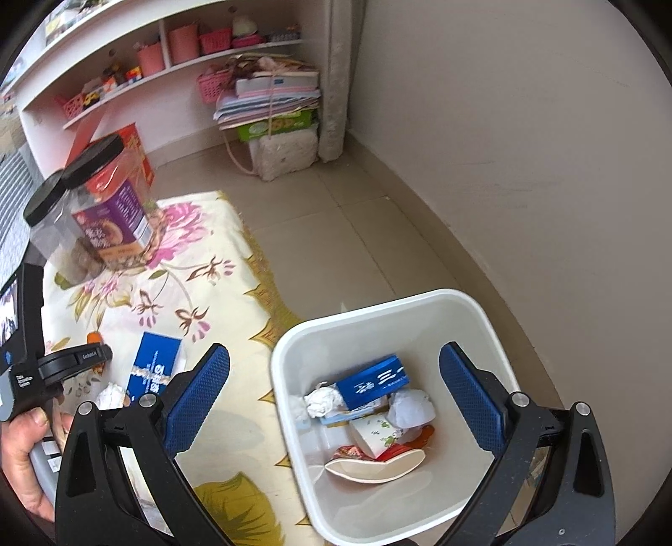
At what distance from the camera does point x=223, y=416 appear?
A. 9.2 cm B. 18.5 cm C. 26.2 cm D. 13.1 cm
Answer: B
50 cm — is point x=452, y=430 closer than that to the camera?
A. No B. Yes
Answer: B
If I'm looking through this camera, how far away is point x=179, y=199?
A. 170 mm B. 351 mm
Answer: B
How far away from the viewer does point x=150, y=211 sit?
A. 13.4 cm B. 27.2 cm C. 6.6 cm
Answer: B
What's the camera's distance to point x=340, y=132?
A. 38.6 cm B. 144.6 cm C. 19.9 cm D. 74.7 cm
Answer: D
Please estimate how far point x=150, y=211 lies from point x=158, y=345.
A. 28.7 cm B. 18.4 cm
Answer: B
